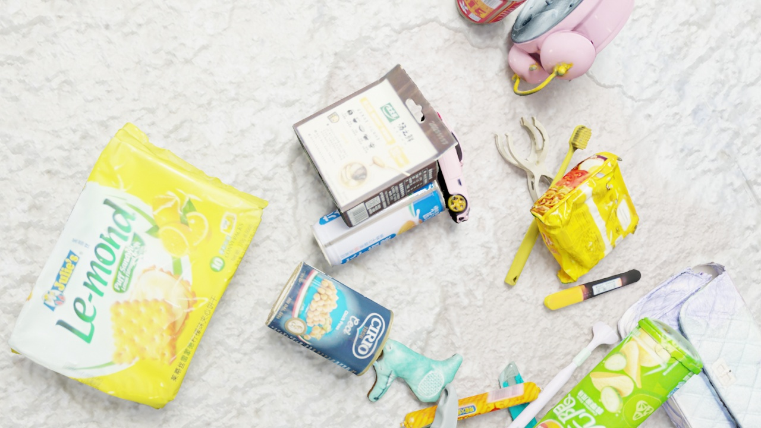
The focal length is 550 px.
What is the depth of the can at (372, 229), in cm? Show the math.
Opposite edges: (318, 246), (438, 184)
Physical span ≈ 14.0 cm
Span in the image = √((438 - 318)² + (246 - 184)²) = 135 px
Distance = focal length × physical span / span in the image = 550 × 14.0 / 135 = 57.0 cm
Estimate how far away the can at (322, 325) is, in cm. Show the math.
Opposite edges: (280, 294), (382, 350)
Physical span ≈ 11.9 cm
Span in the image = √((382 - 280)² + (350 - 294)²) = 116 px
Distance = focal length × physical span / span in the image = 550 × 11.9 / 116 = 56.4 cm
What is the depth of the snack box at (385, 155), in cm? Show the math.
Opposite edges: (320, 178), (436, 112)
Physical span ≈ 13.1 cm
Span in the image = √((436 - 320)² + (178 - 112)²) = 133 px
Distance = focal length × physical span / span in the image = 550 × 13.1 / 133 = 54.2 cm
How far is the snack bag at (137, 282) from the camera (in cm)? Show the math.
Opposite edges: (191, 164), (83, 383)
Physical span ≈ 23.8 cm
Span in the image = √((191 - 83)² + (383 - 164)²) = 244 px
Distance = focal length × physical span / span in the image = 550 × 23.8 / 244 = 53.6 cm
